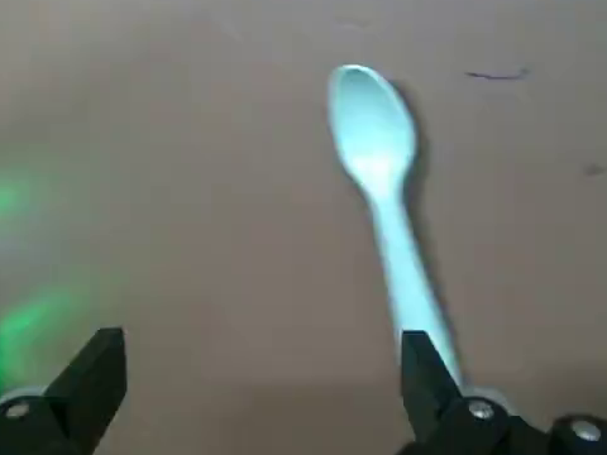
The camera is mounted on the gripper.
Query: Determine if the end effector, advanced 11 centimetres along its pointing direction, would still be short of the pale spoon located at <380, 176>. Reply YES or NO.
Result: NO
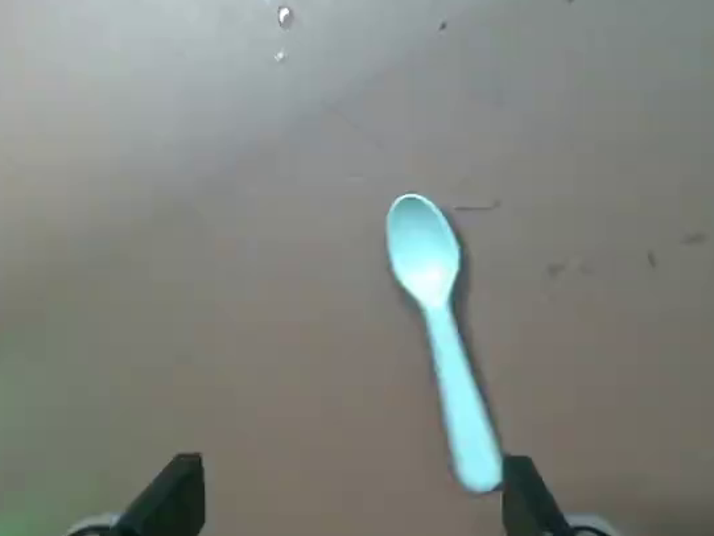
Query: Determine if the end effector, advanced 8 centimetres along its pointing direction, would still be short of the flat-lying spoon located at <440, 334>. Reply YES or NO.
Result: YES
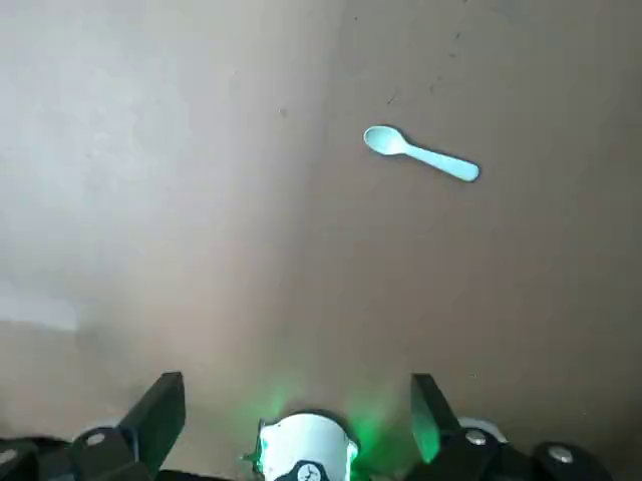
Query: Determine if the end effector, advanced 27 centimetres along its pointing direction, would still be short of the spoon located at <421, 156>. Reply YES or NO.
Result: YES
